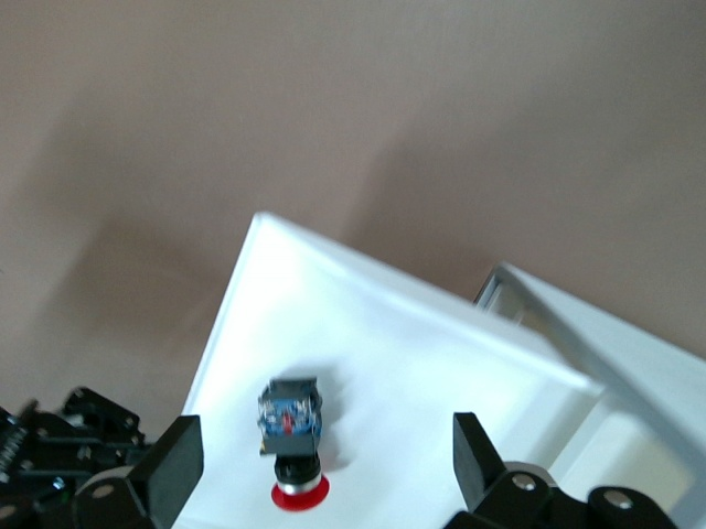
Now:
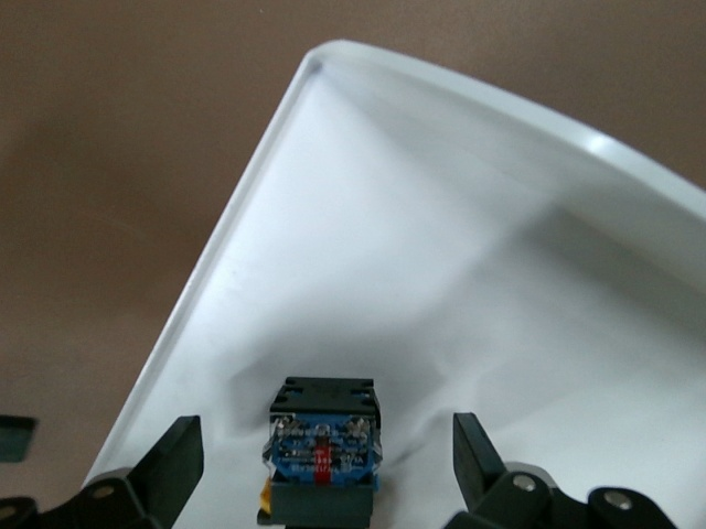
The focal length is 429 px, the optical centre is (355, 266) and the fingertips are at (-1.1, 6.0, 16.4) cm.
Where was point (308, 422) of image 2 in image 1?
[278, 404]
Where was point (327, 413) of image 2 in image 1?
[288, 399]
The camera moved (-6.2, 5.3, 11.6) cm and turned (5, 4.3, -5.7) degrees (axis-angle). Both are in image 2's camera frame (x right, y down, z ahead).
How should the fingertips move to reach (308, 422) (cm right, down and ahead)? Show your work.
In image 1: (278, 404)
Lens distortion: small
With the camera's turn undone = (278, 404) rotated by (-5, -4.3, 5.7) degrees = (225, 439)
Disparity in x = 225 - 308 = -83 px
Pixels from centre = 225 - 355 = -130 px
Depth = (focal length · move right - pixels from centre · move ahead) / disparity = (429 · (-6.2) - (-130) · 11.6) / (-83) = (-2659.8 - (-1508)) / (-83) = -1151.8 / (-83) = 13.9 cm
Right of the camera = (x - centre x) · depth / focal length = (308 - 355) · 13.9 / 429 = -1.5 cm
Down from the camera = (y - centre y) · depth / focal length = (422 - 266) · 13.9 / 429 = 5.1 cm
From the fingertips = (right, down, depth) - fingertips = (-1.5, 5.1, 13.9) - (-1.1, 6.0, 16.4) = (-0.4, -0.9, -2.5) cm
Would closing now pinch that exact spot? maybe
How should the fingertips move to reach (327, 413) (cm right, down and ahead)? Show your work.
In image 1: (288, 399)
Lens distortion: small
With the camera's turn undone = (288, 399) rotated by (-5, -4.3, 5.7) degrees = (236, 434)
Disparity in x = 236 - 327 = -91 px
Pixels from centre = 236 - 355 = -119 px
Depth = (focal length · move right - pixels from centre · move ahead) / disparity = (429 · (-6.2) - (-119) · 11.6) / (-91) = (-2659.8 - (-1380.4)) / (-91) = -1279.4 / (-91) = 14.1 cm
Right of the camera = (x - centre x) · depth / focal length = (327 - 355) · 14.1 / 429 = -0.9 cm
Down from the camera = (y - centre y) · depth / focal length = (413 - 266) · 14.1 / 429 = 4.8 cm
From the fingertips = (right, down, depth) - fingertips = (-0.9, 4.8, 14.1) - (-1.1, 6.0, 16.4) = (0.2, -1.2, -2.3) cm
Would closing now pinch that exact spot? maybe
